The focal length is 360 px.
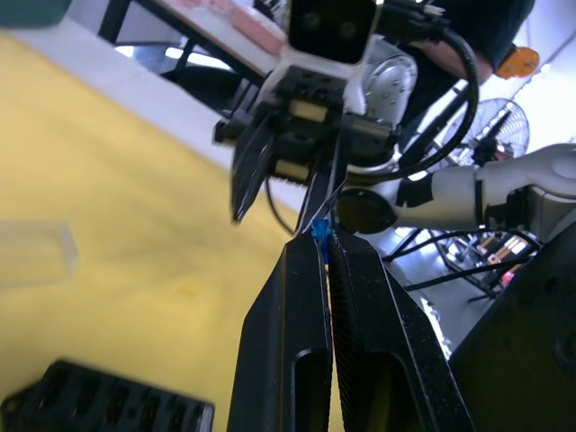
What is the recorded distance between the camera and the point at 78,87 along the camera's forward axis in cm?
42.9

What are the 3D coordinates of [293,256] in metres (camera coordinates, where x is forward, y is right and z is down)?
(0.078, 0.001, 0.009)

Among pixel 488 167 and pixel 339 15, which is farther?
pixel 488 167

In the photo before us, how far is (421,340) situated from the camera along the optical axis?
6.1 cm

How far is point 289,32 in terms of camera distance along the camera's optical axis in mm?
177

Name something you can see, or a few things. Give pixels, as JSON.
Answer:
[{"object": "transparent rectangular lid", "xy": [34, 254]}]

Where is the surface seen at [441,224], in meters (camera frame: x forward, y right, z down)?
(0.352, 0.152, 0.010)

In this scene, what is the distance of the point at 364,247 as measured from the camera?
0.270ft

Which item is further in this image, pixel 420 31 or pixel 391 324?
pixel 420 31

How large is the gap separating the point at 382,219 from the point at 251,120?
0.734 feet

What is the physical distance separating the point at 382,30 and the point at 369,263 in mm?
167

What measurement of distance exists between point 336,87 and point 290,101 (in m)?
0.025

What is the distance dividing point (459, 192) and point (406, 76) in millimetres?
121

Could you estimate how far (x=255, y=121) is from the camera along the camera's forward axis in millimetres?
174

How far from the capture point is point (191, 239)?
13.61 inches

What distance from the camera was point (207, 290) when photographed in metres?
0.308

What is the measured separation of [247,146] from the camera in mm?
160

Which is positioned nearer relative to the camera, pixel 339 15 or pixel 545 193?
pixel 339 15
